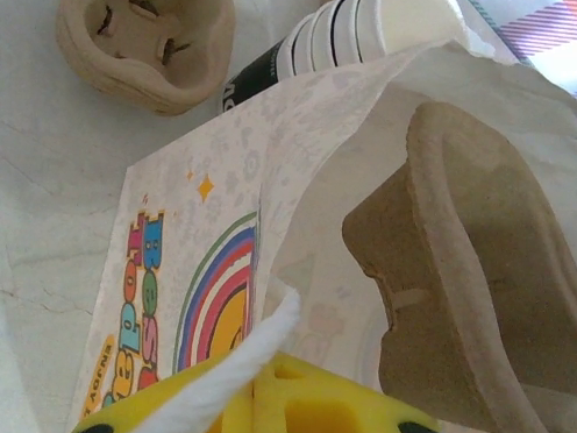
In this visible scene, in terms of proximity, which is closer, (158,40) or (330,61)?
(330,61)

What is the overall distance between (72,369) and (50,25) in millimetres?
231

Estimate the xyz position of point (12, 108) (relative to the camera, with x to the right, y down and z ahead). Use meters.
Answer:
(-0.176, -0.069, 0.274)

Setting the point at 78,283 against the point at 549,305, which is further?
the point at 78,283

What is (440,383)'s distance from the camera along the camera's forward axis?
12.2cm

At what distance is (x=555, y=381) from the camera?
166 millimetres

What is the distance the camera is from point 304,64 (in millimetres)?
269

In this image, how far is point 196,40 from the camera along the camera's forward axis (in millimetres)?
297

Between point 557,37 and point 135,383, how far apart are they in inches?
31.36

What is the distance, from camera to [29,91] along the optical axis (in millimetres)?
282

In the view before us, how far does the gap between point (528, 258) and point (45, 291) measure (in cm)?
26.8

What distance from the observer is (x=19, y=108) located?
0.277 metres

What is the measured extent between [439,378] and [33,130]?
0.909 feet

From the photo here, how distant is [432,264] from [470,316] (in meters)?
0.014

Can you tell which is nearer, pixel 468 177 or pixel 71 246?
pixel 468 177

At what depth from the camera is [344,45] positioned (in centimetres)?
24.5

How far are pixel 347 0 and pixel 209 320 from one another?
0.196 metres

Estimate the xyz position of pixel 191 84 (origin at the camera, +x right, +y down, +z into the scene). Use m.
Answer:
(-0.060, -0.082, 0.277)

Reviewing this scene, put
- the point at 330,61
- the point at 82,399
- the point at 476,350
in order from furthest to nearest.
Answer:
the point at 82,399 → the point at 330,61 → the point at 476,350

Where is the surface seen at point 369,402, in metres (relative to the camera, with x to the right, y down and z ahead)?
(0.012, 0.028, 0.071)

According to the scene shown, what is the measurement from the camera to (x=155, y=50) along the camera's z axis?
30.9 centimetres

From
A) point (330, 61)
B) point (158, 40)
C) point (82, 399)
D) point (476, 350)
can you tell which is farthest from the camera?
point (158, 40)

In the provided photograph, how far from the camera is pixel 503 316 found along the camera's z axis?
17.8 cm
